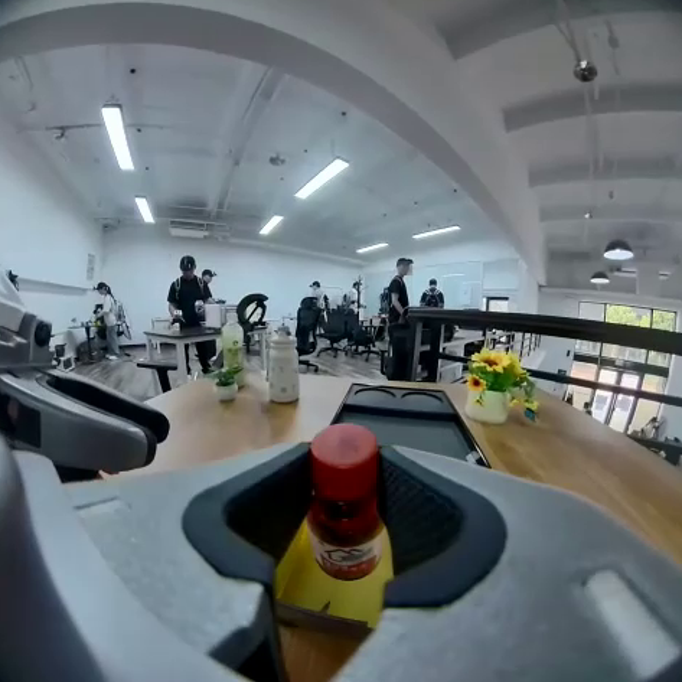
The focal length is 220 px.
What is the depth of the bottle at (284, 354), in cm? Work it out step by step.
Actual size ~ 18.9 cm
Endpoints: (284, 325), (284, 401)
Apparent size = 401 - 325 = 76 px
Depth = focal length * actual size / apparent size = 220 * 18.9 / 76 = 54.7 cm
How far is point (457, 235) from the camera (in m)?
4.52
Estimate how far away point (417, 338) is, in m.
1.21
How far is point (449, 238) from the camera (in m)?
4.66
